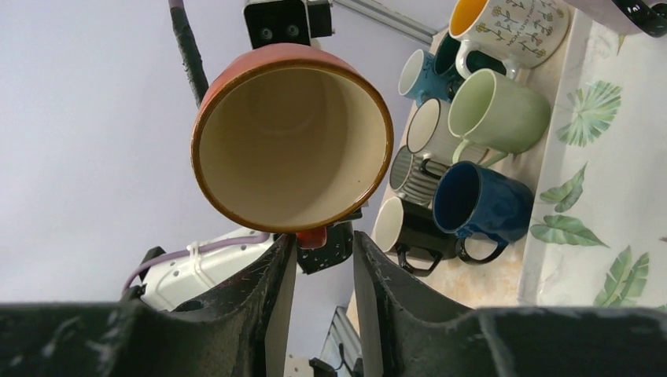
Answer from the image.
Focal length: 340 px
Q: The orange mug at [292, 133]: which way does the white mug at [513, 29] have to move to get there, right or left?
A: Left
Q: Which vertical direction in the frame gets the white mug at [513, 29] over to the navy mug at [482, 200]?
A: Down
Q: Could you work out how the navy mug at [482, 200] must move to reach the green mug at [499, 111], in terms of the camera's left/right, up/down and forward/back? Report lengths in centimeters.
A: Right: 2.9 centimetres, then up: 10.2 centimetres, then forward: 2.2 centimetres
